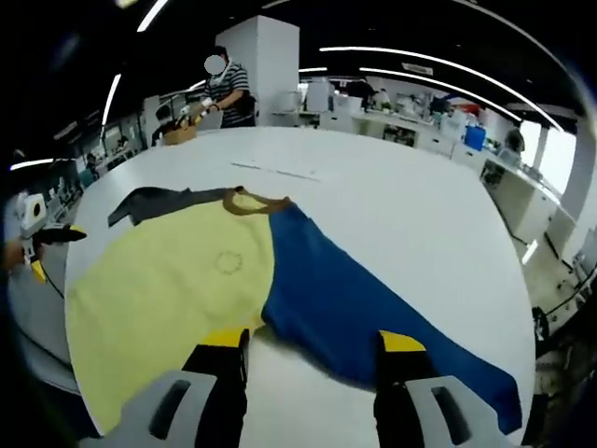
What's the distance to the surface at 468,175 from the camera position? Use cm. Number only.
53.5
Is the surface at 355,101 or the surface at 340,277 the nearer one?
surface at 340,277
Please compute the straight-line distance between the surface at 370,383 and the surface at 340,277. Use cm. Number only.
11.1
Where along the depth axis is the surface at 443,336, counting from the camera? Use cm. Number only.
14.2
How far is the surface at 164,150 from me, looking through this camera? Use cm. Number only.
88.2
